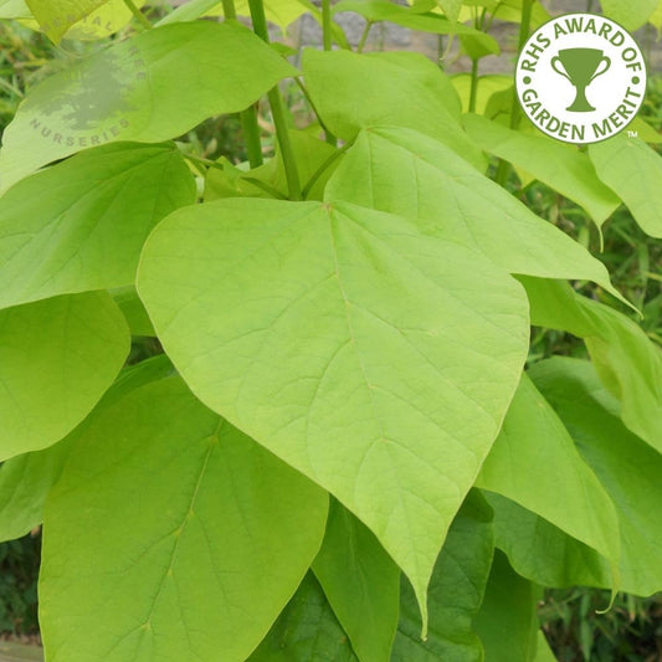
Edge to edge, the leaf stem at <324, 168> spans 0.005 m.
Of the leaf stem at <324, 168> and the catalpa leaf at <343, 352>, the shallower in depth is the catalpa leaf.
